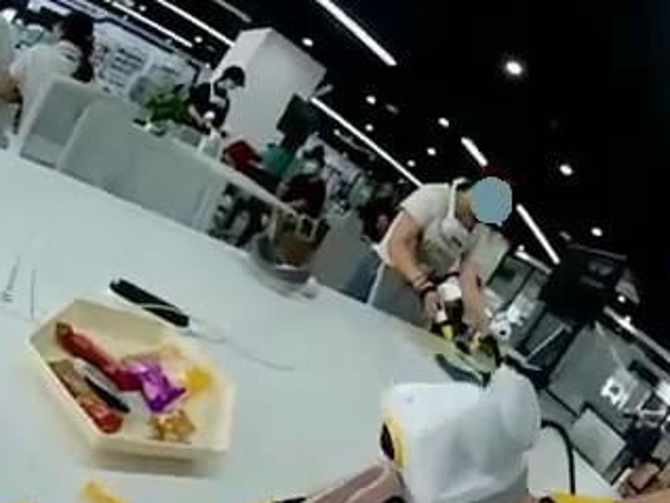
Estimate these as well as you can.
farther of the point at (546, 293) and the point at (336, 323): point at (546, 293)
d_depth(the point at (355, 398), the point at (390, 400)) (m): 0.5
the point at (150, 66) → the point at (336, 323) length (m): 5.5
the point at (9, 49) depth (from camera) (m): 1.5
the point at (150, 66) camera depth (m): 5.3
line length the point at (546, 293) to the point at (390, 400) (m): 2.2
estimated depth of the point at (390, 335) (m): 1.4
